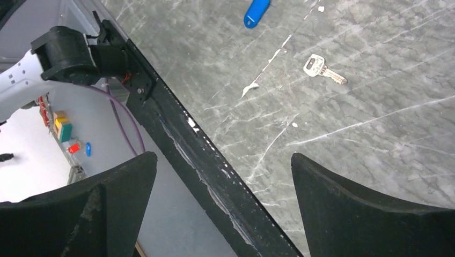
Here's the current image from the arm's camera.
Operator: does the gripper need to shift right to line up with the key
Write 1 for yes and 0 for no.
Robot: 1
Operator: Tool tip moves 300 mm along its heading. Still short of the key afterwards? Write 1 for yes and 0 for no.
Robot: 0
